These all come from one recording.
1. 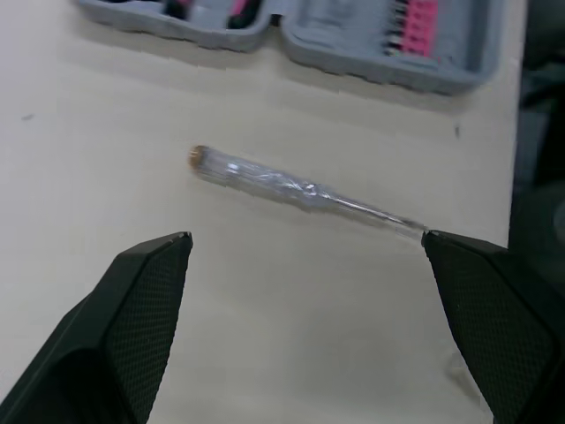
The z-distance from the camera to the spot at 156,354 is 7.4 centimetres.
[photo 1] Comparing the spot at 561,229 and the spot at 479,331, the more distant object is the spot at 561,229.
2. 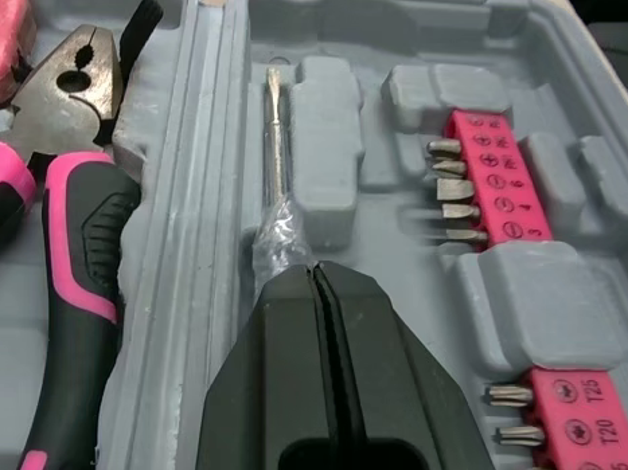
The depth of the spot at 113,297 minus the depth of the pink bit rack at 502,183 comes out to -2.9 centimetres.
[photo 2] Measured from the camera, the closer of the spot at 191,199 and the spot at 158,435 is the spot at 158,435.
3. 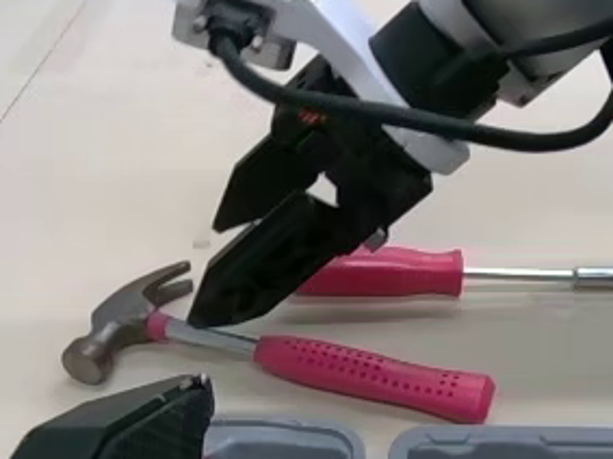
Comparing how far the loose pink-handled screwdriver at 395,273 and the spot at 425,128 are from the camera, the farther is the loose pink-handled screwdriver at 395,273.
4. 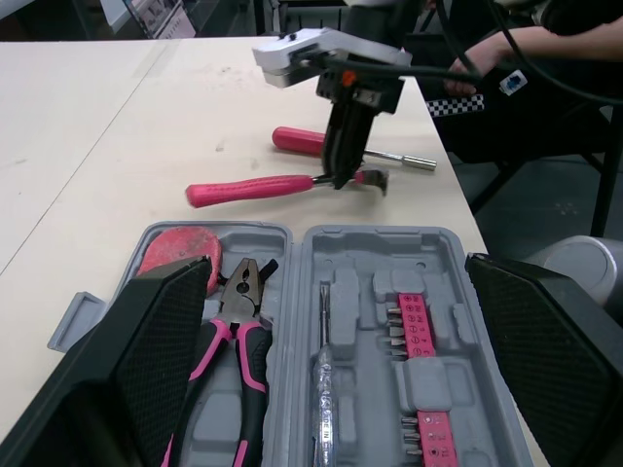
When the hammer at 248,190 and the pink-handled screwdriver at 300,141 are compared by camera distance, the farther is the pink-handled screwdriver.
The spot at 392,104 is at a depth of 27.1 centimetres.
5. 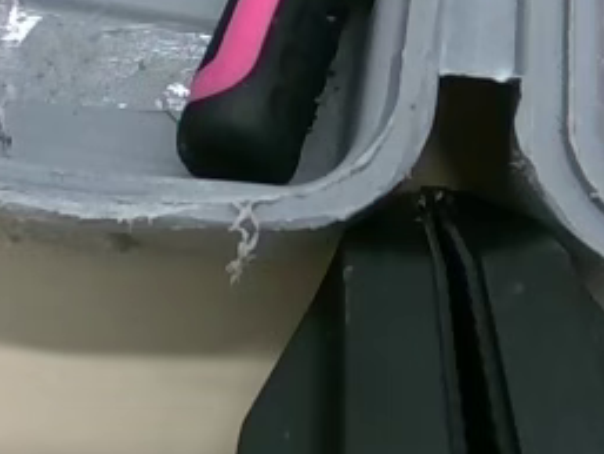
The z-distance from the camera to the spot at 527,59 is 8.3 centimetres.
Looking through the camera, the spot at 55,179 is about 7.5 centimetres away.
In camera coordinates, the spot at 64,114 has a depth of 9.6 centimetres.
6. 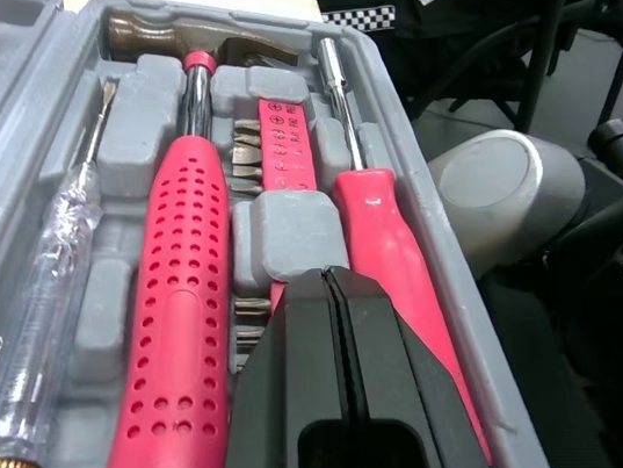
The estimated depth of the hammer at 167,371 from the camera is 8.5 centimetres.
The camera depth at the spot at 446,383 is 6.4 centimetres.
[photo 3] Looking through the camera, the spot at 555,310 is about 37.0 centimetres away.
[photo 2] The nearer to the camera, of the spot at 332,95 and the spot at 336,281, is the spot at 336,281.
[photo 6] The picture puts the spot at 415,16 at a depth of 80.9 centimetres.
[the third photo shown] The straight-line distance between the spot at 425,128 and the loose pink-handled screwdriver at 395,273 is 12.4 centimetres.
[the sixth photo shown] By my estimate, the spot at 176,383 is 8.3 centimetres from the camera.
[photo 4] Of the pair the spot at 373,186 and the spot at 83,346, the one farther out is the spot at 373,186.
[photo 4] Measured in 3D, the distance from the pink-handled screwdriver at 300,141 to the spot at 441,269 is 19.3 centimetres.
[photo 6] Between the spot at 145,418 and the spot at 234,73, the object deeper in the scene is the spot at 234,73.
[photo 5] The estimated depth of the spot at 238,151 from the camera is 8.3 centimetres.
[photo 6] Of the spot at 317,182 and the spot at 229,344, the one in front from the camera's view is the spot at 229,344.
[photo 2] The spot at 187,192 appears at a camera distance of 11.7 centimetres.
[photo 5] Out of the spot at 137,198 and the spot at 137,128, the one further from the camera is the spot at 137,128.
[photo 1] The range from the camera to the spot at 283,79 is 19.0 centimetres.
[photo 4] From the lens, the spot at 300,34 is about 25.3 centimetres away.
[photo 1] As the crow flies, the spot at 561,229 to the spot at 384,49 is 12.9 centimetres.
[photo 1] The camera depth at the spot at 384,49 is 18.5 centimetres.
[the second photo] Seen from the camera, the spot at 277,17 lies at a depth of 17.5 centimetres.
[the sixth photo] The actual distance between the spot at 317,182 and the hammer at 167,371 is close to 8.1 centimetres.
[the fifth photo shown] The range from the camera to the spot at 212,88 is 8.4 centimetres.
